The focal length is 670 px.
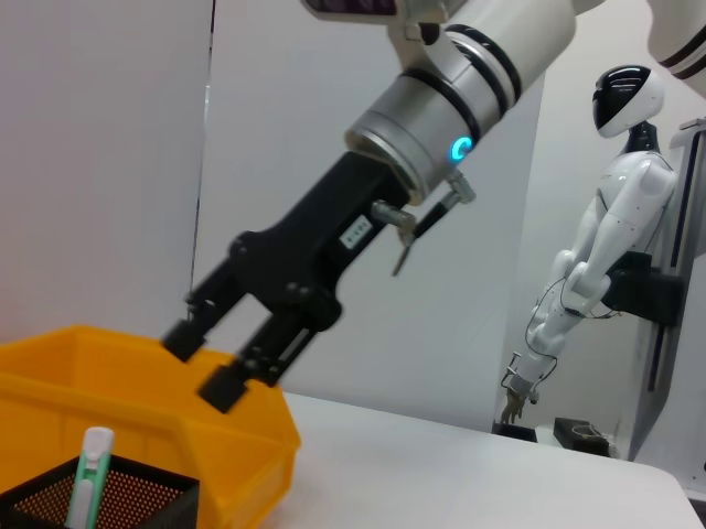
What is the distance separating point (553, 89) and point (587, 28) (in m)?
0.224

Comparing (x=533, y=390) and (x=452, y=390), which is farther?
(x=533, y=390)

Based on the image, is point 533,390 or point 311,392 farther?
point 533,390

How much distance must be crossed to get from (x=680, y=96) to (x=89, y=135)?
210.9 cm

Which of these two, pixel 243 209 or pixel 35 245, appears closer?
pixel 35 245

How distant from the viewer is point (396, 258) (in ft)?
2.639

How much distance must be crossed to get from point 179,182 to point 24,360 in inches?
13.21

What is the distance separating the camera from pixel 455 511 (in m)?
0.582

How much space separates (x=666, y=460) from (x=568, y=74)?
1.285m

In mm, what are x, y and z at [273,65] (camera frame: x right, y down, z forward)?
(-86, -242, 808)

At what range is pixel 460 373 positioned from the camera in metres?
0.804

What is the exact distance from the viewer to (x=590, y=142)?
7.657 ft

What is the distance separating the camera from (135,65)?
694 millimetres

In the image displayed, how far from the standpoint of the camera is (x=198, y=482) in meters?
0.351

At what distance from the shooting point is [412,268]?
0.802 m

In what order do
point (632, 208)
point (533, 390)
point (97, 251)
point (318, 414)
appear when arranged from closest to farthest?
point (97, 251) → point (318, 414) → point (632, 208) → point (533, 390)

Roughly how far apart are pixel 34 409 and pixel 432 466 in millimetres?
382

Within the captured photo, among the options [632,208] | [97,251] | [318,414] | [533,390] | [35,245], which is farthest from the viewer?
[533,390]

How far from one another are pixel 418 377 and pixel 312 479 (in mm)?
244

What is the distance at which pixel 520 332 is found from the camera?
2422 millimetres

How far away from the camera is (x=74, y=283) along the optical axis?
65.1 centimetres

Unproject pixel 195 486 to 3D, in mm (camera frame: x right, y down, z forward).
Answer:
(-76, 112, 345)

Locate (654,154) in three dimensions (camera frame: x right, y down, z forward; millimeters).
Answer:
(828, -301, 1816)
